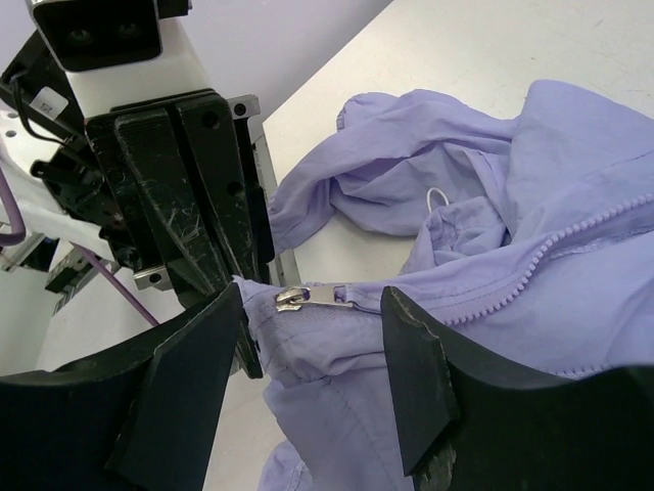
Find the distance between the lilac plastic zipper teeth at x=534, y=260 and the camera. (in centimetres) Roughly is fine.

17 cm

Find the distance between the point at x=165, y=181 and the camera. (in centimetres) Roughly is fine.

17 cm

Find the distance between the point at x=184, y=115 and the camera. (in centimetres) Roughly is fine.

17 cm

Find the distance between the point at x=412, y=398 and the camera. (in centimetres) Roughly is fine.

10 cm

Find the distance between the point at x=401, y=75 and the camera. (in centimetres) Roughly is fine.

48 cm

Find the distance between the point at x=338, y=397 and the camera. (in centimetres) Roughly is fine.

16 cm

